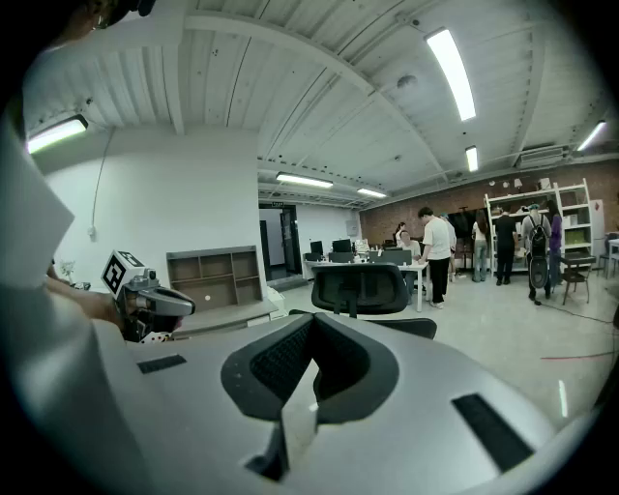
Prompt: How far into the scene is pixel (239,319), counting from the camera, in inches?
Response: around 42.3 in

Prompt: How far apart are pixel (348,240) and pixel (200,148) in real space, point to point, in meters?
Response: around 3.157 m

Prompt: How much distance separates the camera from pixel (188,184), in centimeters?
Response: around 127.8 cm

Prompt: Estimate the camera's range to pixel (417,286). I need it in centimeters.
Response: around 269.9 cm

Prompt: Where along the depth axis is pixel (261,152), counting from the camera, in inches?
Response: around 89.7 in

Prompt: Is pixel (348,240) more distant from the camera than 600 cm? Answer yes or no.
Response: no

